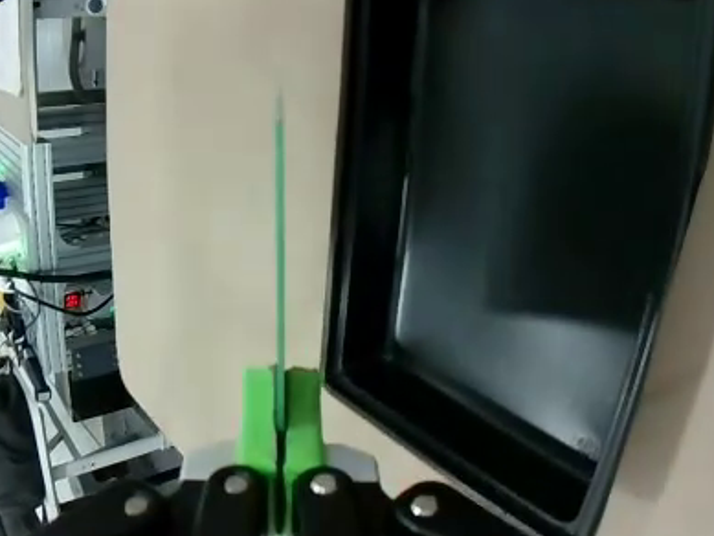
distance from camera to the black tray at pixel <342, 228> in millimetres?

259 mm

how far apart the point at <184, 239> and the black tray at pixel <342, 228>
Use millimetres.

208 mm

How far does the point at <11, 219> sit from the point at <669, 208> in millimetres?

1566 mm

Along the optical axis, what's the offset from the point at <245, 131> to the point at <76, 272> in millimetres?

1129 mm

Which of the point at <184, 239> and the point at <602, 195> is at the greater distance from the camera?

the point at <184, 239>

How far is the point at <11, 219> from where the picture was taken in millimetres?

1430 mm

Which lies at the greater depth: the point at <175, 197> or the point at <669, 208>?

the point at <175, 197>

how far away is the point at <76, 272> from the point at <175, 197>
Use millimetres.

1186 mm

